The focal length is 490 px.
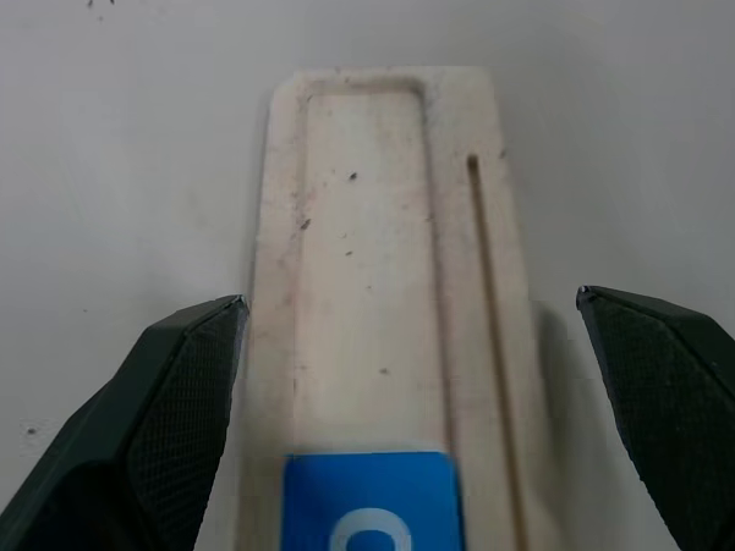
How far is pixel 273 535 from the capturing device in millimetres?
88

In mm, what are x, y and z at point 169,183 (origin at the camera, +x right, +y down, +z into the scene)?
(-52, -24, 129)

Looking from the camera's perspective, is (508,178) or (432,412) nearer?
(432,412)

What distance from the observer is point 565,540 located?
0.089 meters

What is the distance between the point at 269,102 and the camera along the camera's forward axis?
0.456 ft

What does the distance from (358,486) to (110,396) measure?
4.8 centimetres

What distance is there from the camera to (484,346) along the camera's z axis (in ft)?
0.346

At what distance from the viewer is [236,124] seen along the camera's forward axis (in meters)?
0.136

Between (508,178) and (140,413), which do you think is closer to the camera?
(140,413)

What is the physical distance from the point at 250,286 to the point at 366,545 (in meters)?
0.061

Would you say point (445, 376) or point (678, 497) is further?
point (445, 376)

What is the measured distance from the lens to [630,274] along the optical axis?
11.1cm

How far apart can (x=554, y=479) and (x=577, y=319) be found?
0.035 meters

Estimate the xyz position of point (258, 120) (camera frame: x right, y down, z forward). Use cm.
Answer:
(-3.0, -4.4, 13.6)

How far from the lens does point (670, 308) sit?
0.079m

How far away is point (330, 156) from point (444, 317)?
0.174 feet

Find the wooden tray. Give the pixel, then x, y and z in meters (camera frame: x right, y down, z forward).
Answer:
(385, 232), at (0.005, -0.011, 0.119)

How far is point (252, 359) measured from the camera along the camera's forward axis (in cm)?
10.7
